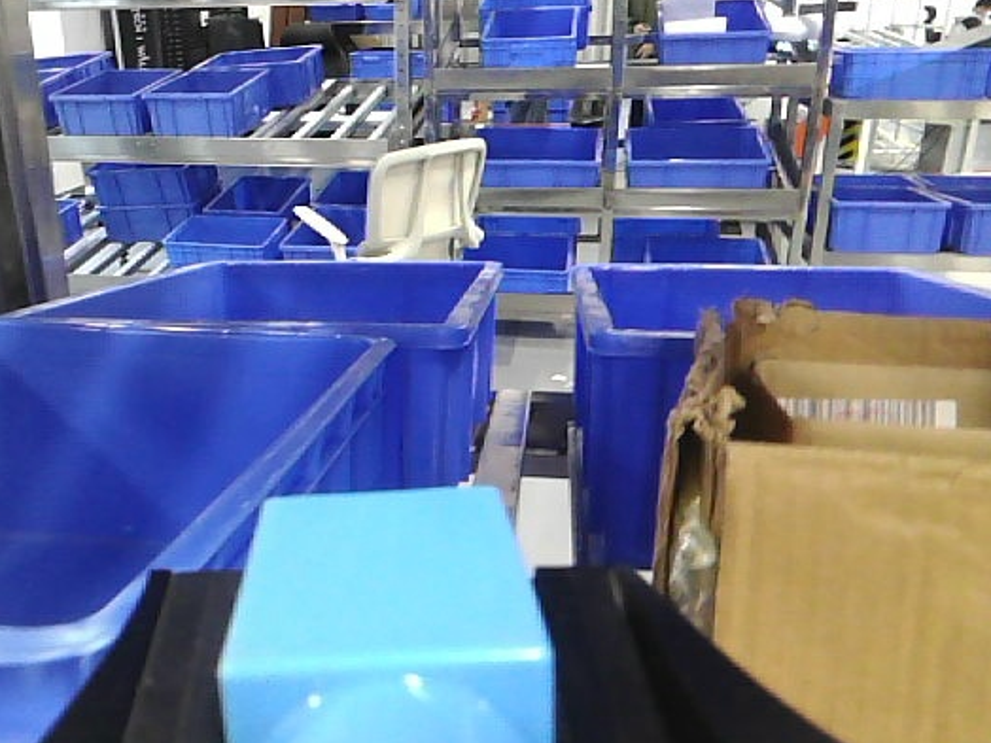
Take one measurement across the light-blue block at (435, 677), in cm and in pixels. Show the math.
True span ≈ 3.1 cm
Edges: (220, 677), (553, 677)
Apparent span = 553 − 220 = 333 px
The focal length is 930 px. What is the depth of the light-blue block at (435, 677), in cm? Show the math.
Distance = focal length × true span / apparent span = 930 × 3.1 / 333 = 8.7 cm
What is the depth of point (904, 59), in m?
2.301
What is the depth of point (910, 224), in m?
2.369
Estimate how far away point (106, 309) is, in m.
0.824
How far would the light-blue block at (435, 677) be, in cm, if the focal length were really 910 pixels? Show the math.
Distance = focal length × true span / apparent span = 910 × 3.1 / 333 = 8.5 cm
